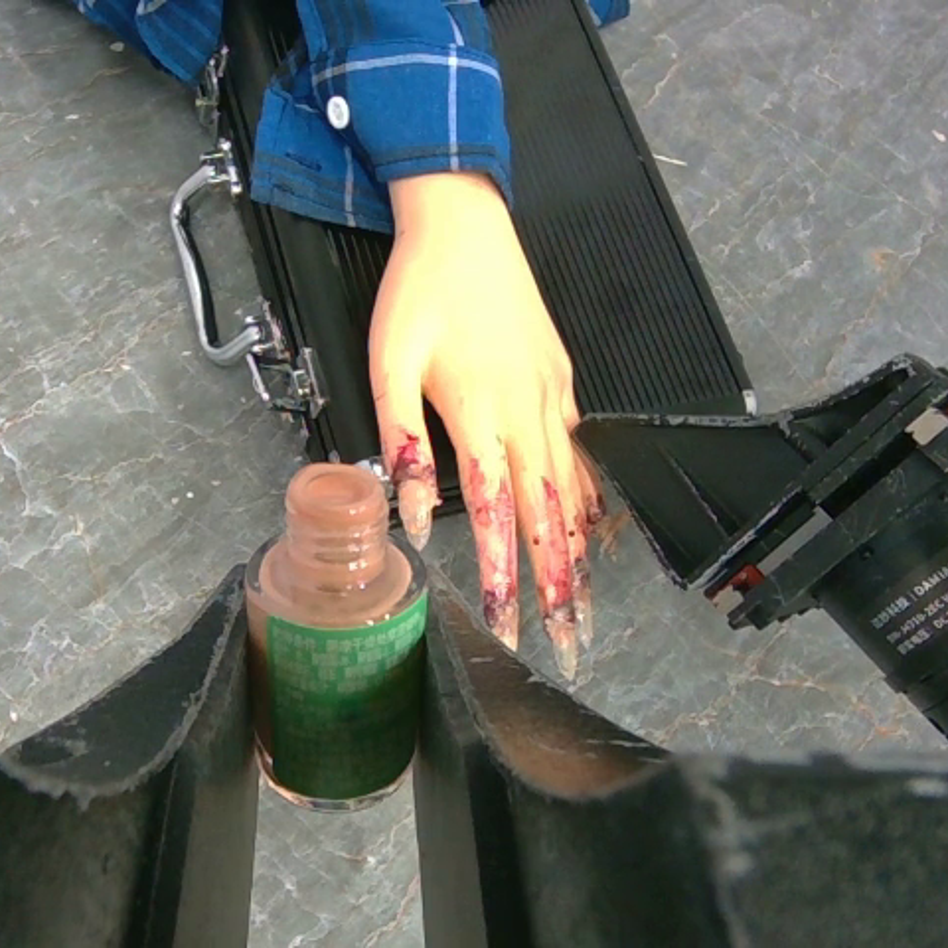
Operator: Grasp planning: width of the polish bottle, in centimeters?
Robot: About 2.3cm
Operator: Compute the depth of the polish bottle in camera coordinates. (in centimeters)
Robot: About 10.7cm
